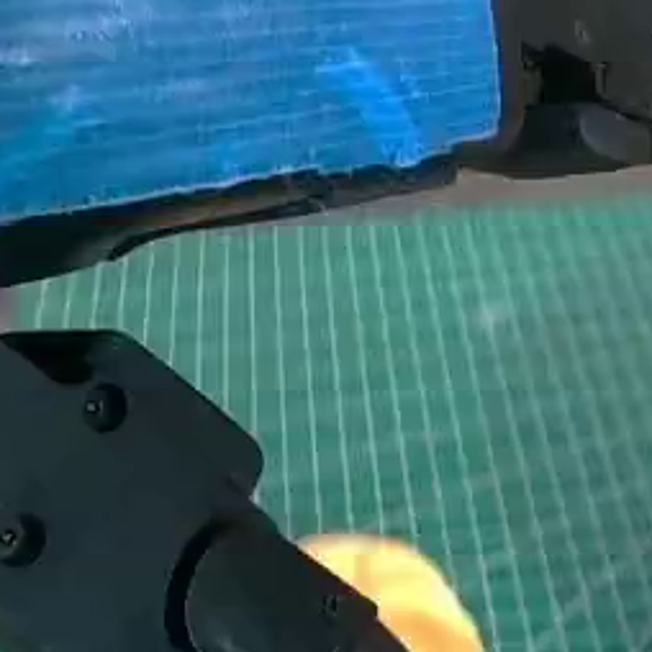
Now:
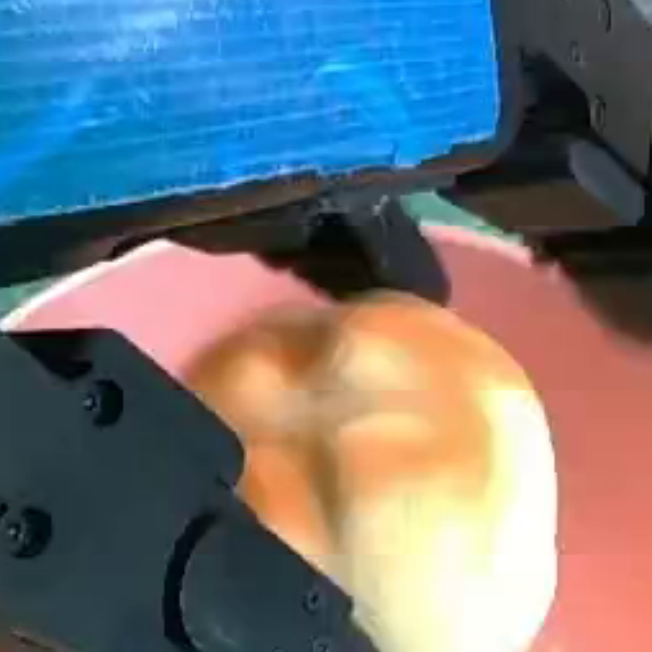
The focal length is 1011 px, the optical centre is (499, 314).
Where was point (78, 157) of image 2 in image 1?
on the gripper
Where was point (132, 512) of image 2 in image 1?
on the gripper
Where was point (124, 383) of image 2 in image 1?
on the gripper
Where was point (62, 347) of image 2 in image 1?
on the gripper
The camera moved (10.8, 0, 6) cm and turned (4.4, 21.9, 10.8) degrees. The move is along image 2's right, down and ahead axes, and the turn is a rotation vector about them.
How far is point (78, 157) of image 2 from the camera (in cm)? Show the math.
Same point in image 1: it moves with the camera, so can't triangulate
Depth ~ 6.1 cm
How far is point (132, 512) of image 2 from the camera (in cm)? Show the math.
Same point in image 1: it moves with the camera, so can't triangulate
Depth ~ 8.4 cm
